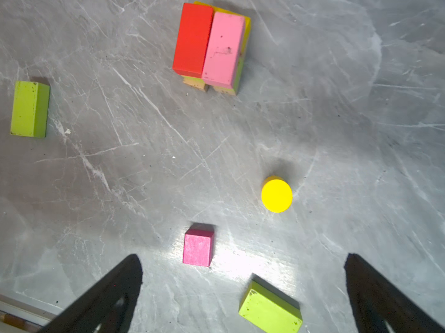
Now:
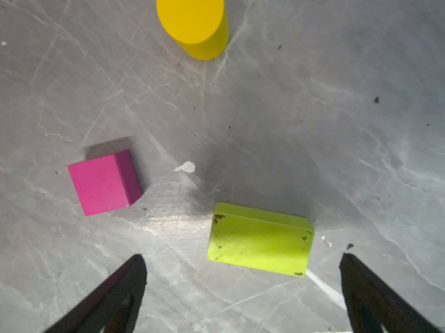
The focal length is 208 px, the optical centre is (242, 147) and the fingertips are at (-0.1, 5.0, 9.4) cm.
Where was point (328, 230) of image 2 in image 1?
[309, 322]
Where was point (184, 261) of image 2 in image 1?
[220, 307]
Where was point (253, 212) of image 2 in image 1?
[270, 295]
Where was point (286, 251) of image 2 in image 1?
[283, 327]
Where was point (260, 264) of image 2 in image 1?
[265, 327]
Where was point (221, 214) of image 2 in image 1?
[254, 291]
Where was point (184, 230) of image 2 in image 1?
[227, 289]
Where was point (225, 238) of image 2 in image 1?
[252, 306]
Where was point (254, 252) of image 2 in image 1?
[265, 319]
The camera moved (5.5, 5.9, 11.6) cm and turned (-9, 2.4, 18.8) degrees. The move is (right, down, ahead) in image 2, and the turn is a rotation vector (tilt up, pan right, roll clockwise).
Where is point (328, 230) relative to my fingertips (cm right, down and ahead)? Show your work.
Same point in image 1: (309, 322)
Lens distortion: small, but non-square pixels can throw off triangulation
Estimated depth: about 13.7 cm
Right of the camera: about 5.7 cm
Down from the camera: about 5.1 cm
Offset = (right, down, depth) - fingertips = (5.7, 5.1, 13.7) - (-0.1, 5.0, 9.4) = (5.8, 0.1, 4.3) cm
Between the fingers? no
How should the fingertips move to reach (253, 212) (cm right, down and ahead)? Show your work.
Same point in image 1: (270, 295)
Lens distortion: small
Without the rotation = (270, 295) rotated by (9, -2.4, -18.8) degrees = (296, 236)
Shift in x = 296 - 253 = 43 px
Pixels from centre = 296 - 242 = 54 px
Depth = (focal length * move right - pixels from centre * move ahead) / shift = (208 * 5.5 - 54 * 11.6) / 43 = (1144 - 626.4) / 43 = 517.6 / 43 = 12.0 cm
Right of the camera: about 0.6 cm
Down from the camera: about 3.5 cm
Offset = (right, down, depth) - fingertips = (0.6, 3.5, 12.0) - (-0.1, 5.0, 9.4) = (0.7, -1.5, 2.6) cm
Between the fingers? no
